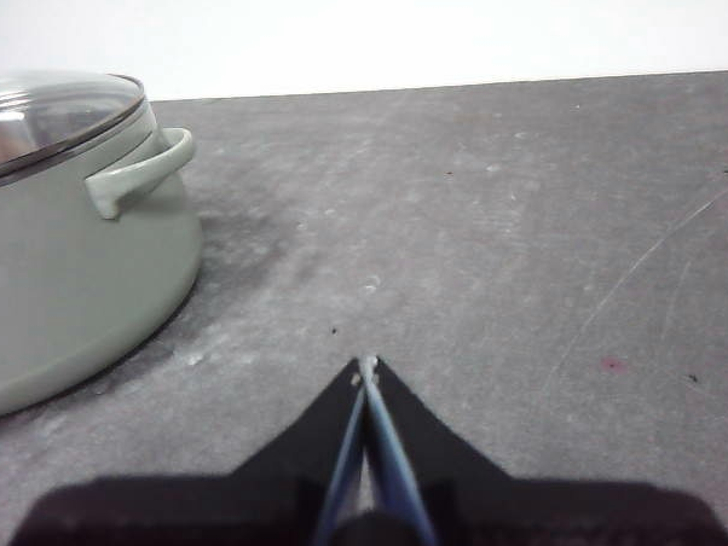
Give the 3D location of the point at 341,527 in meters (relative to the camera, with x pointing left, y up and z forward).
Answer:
(0.004, -0.044, 0.095)

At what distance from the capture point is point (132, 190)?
288mm

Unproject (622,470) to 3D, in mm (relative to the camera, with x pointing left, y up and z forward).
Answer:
(-111, -85, 237)

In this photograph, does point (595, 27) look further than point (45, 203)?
Yes

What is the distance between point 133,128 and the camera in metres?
0.31

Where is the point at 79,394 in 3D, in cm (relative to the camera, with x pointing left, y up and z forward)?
(16.9, -7.2, 32.8)

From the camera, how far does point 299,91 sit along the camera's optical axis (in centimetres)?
83.5

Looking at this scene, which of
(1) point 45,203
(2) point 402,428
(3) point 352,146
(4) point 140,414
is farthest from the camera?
(3) point 352,146

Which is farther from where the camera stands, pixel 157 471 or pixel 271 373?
pixel 271 373

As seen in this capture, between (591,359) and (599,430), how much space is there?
0.05 meters

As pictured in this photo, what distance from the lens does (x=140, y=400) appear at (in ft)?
1.04

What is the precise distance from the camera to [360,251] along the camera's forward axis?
419 mm

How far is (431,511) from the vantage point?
0.07 metres

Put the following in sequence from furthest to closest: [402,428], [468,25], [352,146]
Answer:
1. [468,25]
2. [352,146]
3. [402,428]

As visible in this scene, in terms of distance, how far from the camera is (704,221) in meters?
0.38

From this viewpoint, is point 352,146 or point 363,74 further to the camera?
point 363,74

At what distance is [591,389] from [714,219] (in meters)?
0.20

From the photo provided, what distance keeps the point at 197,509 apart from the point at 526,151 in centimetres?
52.7

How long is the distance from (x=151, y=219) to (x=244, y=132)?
1.367 feet

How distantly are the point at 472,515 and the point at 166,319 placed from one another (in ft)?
1.10

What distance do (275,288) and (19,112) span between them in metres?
0.22

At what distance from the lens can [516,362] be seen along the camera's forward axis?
0.30 m

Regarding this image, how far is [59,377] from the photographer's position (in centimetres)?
30.1
